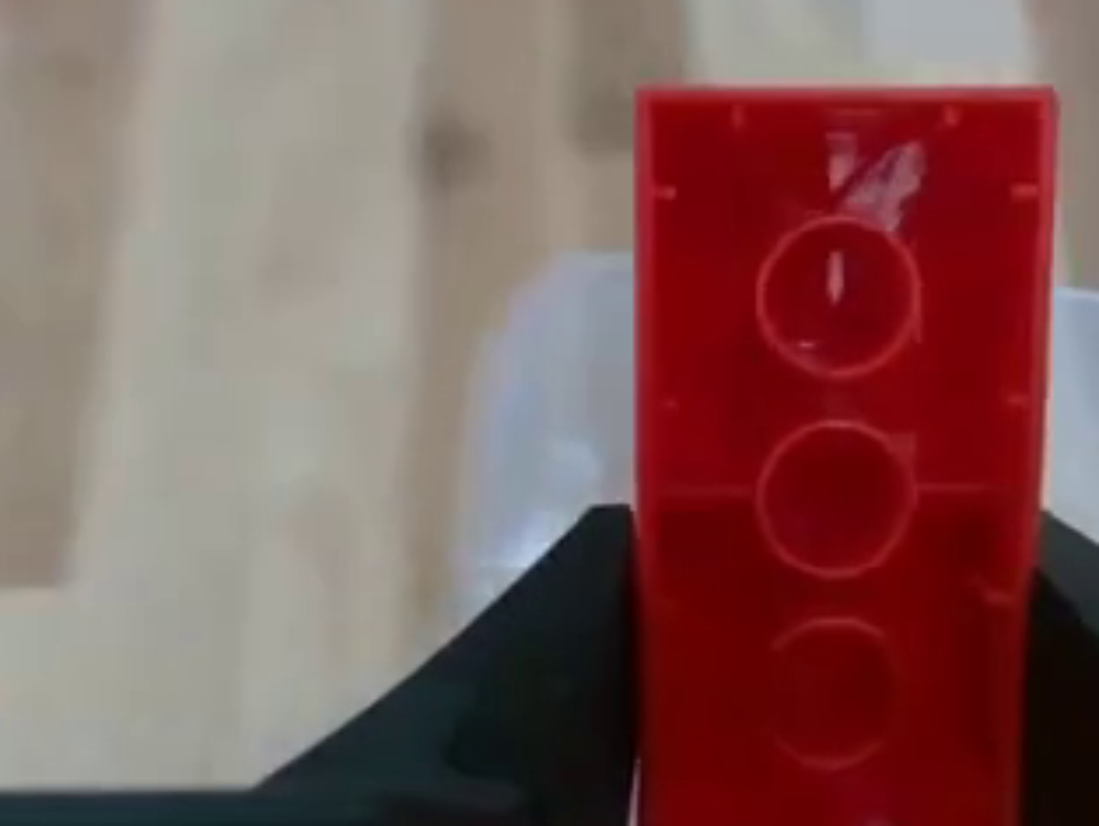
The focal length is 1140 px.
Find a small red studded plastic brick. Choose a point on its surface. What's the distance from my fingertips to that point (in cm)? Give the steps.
Where the fingertips would meet: at (786, 559), depth ≈ 10.9 cm
Small red studded plastic brick: at (845, 484), depth ≈ 9.1 cm
Forward = object depth − fingertip depth = 9.1 − 10.9 = -1.8 cm
Right of the fingertips ≈ 0.3 cm
Down from the fingertips ≈ -0.9 cm
Distance = √(forward² + right² + down²) = √((-1.8)² + 0.3² + (-0.9)²) = 2.0 cm
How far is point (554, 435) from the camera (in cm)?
29.8
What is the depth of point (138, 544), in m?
0.295
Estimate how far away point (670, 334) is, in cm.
9.1
